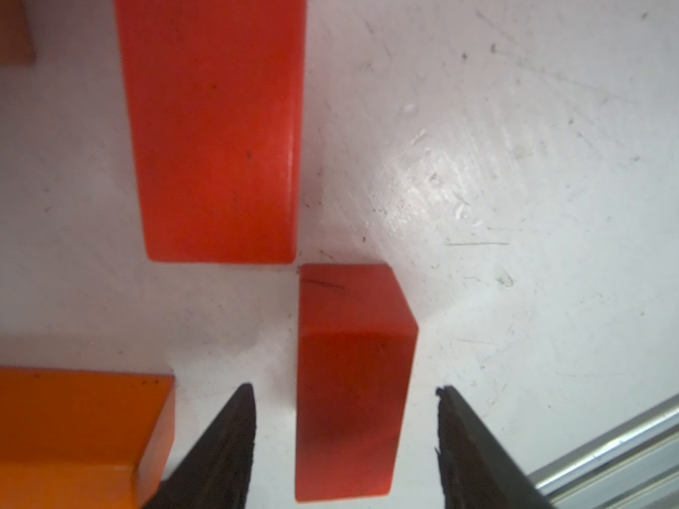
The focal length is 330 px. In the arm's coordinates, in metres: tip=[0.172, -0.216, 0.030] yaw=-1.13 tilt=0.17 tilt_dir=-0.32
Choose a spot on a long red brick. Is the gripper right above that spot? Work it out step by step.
Long red brick: pixel (215, 94)
Going straight down, the gripper lands at: (343, 403)
Offset right in the image: about -0.024 m
Offset up in the image: about 0.079 m
Image right, in the arm's axes = (cos(yaw), sin(yaw)) = (cos(-1.13), sin(-1.13)) = (0.427, -0.904)
Image up, in the arm's axes = (-sin(yaw), cos(yaw)) = (0.904, 0.427)
Move = offset right * image right + offset up * image up = -0.024 * (0.427, -0.904) + 0.079 * (0.904, 0.427) = (0.061, 0.055) m
New position = tip + move = (0.172, -0.216) + (0.061, 0.055) = (0.233, -0.161) m
Distance to move = sqrt(0.061^2 + 0.055^2) = 0.082 m
Lined up (within 0.02 m)? 0.082 >= 0.02, so no
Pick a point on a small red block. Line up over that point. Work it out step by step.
Small red block: pixel (352, 336)
Going straight down, the gripper lands at: (343, 403)
Offset right in the image: about 0.001 m
Offset up in the image: about 0.027 m
Image right, in the arm's axes = (cos(yaw), sin(yaw)) = (cos(-1.13), sin(-1.13)) = (0.427, -0.904)
Image up, in the arm's axes = (-sin(yaw), cos(yaw)) = (0.904, 0.427)
Move = offset right * image right + offset up * image up = 0.001 * (0.427, -0.904) + 0.027 * (0.904, 0.427) = (0.025, 0.011) m
New position = tip + move = (0.172, -0.216) + (0.025, 0.011) = (0.197, -0.205) m
Distance to move = sqrt(0.025^2 + 0.011^2) = 0.027 m
Already lined up (within 0.02 m)? 0.027 >= 0.02, so no
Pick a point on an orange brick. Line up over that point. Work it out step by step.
Orange brick: pixel (20, 434)
Going straight down, the gripper lands at: (343, 403)
Offset right in the image: about -0.086 m
Offset up in the image: about 0.000 m
Image right, in the arm's axes = (cos(yaw), sin(yaw)) = (cos(-1.13), sin(-1.13)) = (0.427, -0.904)
Image up, in the arm's axes = (-sin(yaw), cos(yaw)) = (0.904, 0.427)
Move = offset right * image right + offset up * image up = -0.086 * (0.427, -0.904) + 0.000 * (0.904, 0.427) = (-0.037, 0.078) m
New position = tip + move = (0.172, -0.216) + (-0.037, 0.078) = (0.135, -0.138) m
Distance to move = sqrt((-0.037)^2 + 0.078^2) = 0.086 m
Already lined up (within 0.02 m)? 0.086 >= 0.02, so no
